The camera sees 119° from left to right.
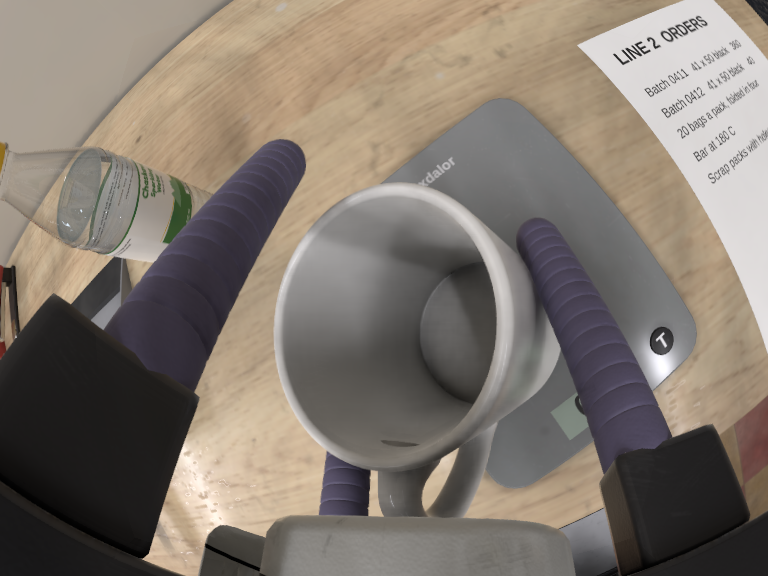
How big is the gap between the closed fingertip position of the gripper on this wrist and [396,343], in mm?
50

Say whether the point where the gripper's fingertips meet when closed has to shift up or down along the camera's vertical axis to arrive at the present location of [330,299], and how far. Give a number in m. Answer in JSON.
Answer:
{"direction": "down", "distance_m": 0.018}

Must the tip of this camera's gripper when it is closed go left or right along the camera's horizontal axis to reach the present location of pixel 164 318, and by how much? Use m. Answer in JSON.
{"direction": "left", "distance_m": 0.034}

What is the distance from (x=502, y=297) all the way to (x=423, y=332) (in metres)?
0.113

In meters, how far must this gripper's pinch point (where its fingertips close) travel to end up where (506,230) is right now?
0.107

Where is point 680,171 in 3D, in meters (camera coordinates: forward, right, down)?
(0.200, 0.217, -0.085)

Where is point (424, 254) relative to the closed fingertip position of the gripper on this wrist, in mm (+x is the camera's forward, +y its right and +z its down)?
(14, 13, 0)

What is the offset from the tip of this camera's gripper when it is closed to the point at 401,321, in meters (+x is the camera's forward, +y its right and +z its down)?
(0.035, 0.004, 0.030)

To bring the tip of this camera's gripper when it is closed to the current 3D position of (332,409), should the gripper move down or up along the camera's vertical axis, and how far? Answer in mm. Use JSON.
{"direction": "down", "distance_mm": 54}

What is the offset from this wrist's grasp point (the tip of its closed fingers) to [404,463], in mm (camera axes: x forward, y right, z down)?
(-56, 1, 57)

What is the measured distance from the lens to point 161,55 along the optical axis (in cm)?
35.4

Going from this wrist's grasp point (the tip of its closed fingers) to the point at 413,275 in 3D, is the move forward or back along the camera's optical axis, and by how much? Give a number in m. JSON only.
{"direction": "forward", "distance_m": 0.026}

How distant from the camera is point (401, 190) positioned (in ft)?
0.315

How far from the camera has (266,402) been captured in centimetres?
27.2

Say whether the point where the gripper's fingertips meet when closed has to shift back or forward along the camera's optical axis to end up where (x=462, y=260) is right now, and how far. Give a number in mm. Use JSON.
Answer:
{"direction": "forward", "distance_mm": 30}

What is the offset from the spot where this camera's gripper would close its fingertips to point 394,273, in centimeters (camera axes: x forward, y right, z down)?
(1.6, 0.1, 0.7)

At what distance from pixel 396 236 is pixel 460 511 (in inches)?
4.13

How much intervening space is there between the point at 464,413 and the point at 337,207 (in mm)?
98

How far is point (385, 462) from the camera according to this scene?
0.088 m

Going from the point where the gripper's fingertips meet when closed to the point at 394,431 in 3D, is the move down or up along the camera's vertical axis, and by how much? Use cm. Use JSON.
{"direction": "down", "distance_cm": 6.2}
